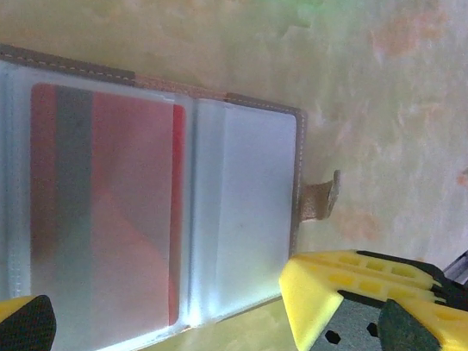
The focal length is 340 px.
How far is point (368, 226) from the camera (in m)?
0.254
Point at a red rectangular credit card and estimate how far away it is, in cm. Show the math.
Position in the image: (108, 151)
Endpoints: (105, 345), (108, 93)
Apparent size = √((108 − 105)² + (345 − 93)²) = 252 px
Real size ≈ 8.5 cm
Depth = focal length × real size ÷ apparent size = 340 × 8.5 ÷ 252 = 11.5 cm
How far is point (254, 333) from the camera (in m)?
0.180
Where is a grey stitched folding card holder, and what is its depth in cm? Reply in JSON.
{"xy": [131, 197], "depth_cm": 11.7}
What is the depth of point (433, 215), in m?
0.345
